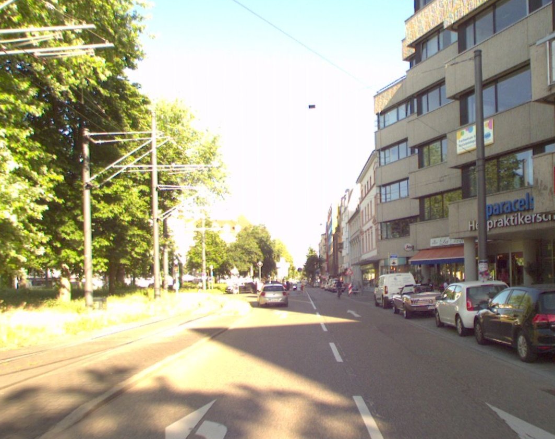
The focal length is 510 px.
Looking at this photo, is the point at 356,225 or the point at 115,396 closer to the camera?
the point at 115,396

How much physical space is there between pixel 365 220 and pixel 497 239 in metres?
37.9

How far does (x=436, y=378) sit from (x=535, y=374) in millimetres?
1910

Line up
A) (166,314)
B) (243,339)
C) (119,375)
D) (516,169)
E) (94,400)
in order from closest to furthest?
1. (94,400)
2. (119,375)
3. (243,339)
4. (166,314)
5. (516,169)

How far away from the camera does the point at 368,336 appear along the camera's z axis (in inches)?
521

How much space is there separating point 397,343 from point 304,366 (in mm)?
3942

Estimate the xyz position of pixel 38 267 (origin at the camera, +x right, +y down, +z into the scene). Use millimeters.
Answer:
(-7865, 1630, 17000)

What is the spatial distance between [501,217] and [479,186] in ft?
9.98

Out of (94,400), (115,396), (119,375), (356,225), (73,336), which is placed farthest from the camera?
(356,225)

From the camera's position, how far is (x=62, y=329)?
1462 cm

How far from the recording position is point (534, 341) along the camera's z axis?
892cm

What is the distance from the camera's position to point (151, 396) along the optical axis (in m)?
6.63

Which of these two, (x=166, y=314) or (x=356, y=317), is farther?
(x=166, y=314)

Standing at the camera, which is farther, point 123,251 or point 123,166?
point 123,251

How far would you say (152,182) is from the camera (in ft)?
105

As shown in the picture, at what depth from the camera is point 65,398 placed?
6359 millimetres

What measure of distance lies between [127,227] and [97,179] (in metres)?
6.14

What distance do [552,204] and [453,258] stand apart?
16.4 metres

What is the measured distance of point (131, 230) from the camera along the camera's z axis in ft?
102

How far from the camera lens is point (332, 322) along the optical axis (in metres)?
18.2

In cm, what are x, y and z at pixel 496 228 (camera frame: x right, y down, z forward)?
(1099, 49, 2494)

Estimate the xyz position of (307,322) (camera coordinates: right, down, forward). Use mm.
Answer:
(1096, 3695, 17817)

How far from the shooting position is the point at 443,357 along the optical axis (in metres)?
9.74
